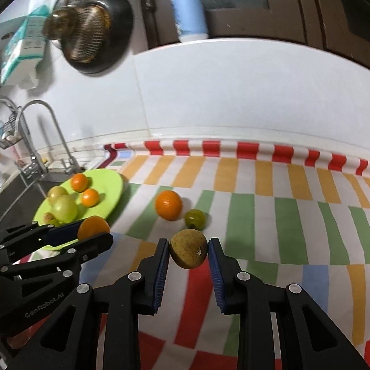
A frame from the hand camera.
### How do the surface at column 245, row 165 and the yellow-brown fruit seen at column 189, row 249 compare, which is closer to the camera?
yellow-brown fruit seen at column 189, row 249

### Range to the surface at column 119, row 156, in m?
0.453

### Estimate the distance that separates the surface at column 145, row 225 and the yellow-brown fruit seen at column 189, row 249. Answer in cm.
15.2

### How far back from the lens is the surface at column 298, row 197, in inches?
9.5

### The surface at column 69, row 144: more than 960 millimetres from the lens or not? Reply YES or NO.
NO

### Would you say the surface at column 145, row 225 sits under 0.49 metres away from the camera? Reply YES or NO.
YES

